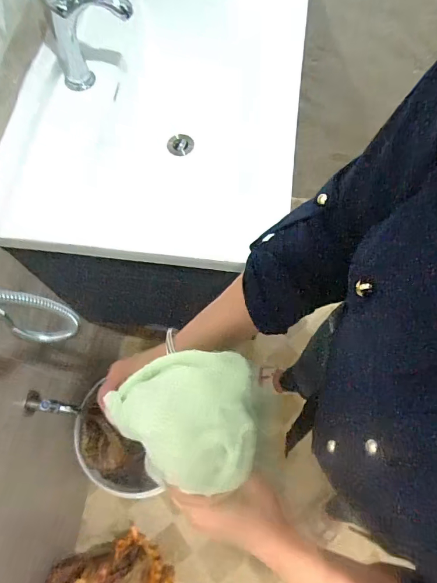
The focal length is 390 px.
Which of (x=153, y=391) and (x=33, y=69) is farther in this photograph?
(x=33, y=69)

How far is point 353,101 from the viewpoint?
134.9cm

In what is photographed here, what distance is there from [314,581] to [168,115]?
1.197 m

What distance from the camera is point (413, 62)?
1272 millimetres

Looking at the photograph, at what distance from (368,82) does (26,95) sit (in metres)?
1.098

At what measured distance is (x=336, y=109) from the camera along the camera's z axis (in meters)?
1.364

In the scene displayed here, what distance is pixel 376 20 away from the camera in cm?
111.0

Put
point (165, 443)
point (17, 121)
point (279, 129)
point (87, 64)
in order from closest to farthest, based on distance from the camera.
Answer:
point (165, 443), point (17, 121), point (87, 64), point (279, 129)

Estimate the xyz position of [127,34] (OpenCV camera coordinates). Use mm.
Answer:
(-220, -623, 972)

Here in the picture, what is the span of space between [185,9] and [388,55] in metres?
0.689

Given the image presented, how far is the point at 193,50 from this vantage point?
1.030 m

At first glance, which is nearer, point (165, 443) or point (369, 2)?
point (165, 443)

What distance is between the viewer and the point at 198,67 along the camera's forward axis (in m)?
1.083

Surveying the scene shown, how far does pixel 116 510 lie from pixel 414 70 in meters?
1.709

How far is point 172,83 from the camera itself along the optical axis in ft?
3.637

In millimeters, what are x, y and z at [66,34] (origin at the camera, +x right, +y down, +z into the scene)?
(-264, -446, 698)

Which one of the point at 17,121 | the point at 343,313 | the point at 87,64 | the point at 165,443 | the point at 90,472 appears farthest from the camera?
the point at 90,472

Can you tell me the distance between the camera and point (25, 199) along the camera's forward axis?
67.6cm

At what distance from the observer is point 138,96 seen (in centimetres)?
108.8

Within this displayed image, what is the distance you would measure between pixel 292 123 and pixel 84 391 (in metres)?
1.082

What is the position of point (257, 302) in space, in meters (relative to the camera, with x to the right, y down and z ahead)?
(0.042, 0.013, 0.411)

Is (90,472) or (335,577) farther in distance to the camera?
(90,472)

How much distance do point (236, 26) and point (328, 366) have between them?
971mm
